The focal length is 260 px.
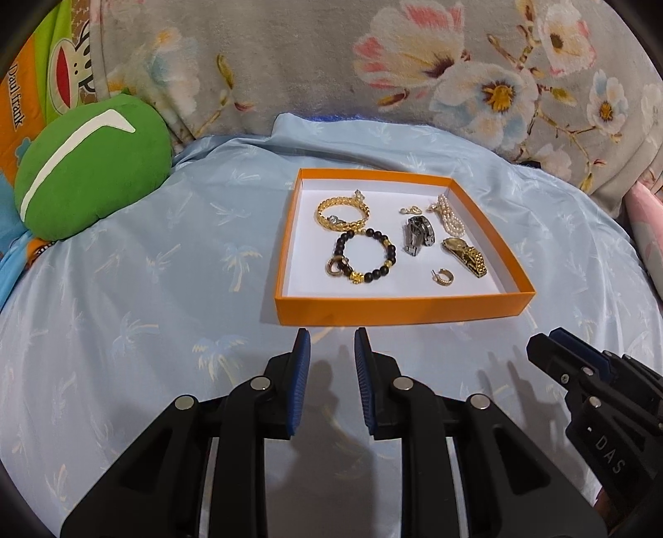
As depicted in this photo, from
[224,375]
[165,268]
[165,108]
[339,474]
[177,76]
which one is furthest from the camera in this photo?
[165,108]

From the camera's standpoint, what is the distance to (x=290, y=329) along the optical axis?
172 millimetres

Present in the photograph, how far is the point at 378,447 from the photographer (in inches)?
4.49

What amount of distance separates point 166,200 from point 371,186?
27.7 cm

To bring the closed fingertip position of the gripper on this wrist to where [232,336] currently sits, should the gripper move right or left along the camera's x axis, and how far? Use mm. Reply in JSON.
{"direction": "left", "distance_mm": 69}

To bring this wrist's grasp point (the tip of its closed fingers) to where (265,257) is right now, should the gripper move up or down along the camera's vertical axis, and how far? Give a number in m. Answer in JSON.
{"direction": "up", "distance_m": 0.045}

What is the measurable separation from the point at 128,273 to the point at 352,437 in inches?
9.79

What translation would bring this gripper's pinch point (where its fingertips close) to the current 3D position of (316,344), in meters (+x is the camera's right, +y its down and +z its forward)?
(-0.010, 0.015, 0.034)

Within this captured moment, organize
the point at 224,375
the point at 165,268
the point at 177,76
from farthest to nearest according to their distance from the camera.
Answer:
the point at 177,76
the point at 165,268
the point at 224,375

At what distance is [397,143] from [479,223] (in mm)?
185

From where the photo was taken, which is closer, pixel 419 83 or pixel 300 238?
pixel 300 238

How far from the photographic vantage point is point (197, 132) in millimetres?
397

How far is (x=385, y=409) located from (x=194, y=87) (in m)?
0.522

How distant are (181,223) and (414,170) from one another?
30.6cm

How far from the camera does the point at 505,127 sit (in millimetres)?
346

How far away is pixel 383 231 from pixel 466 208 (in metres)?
0.116

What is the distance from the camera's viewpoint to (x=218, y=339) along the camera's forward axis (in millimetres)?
160

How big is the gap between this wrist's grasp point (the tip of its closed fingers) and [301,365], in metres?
0.041

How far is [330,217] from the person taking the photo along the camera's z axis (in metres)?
0.264

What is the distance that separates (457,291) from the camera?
8.01 inches

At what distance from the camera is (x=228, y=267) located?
212 mm

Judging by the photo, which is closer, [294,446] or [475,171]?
[294,446]

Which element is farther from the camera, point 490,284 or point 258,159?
point 258,159

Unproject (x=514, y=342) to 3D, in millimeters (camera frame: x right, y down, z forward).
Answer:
(149, 60, 162)

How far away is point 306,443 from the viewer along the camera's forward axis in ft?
0.379

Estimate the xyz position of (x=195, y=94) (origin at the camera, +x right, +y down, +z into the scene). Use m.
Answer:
(-0.248, -0.319, 0.335)

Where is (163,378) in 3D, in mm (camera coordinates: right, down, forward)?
(-113, 74, 132)
